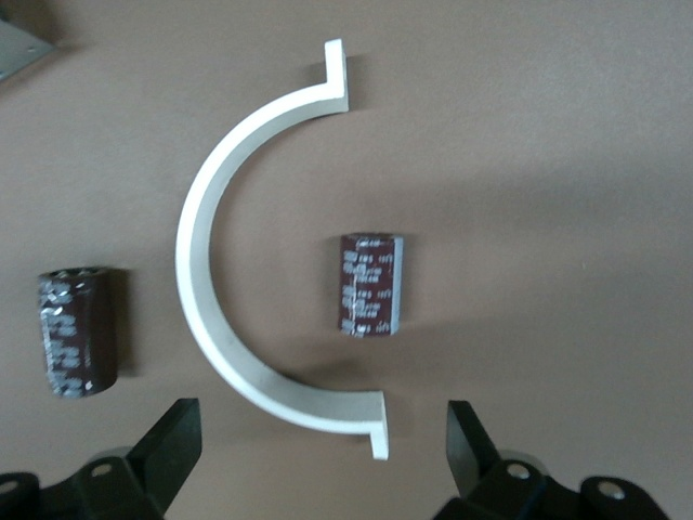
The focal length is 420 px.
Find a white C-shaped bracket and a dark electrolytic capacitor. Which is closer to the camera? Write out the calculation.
White C-shaped bracket: at (338, 412), depth ≈ 21.4 cm
Dark electrolytic capacitor: at (371, 255), depth ≈ 18.9 cm
Depths: 18.9 < 21.4
Answer: dark electrolytic capacitor
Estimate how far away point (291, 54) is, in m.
0.201
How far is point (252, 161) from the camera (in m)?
0.211
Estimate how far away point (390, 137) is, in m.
0.206
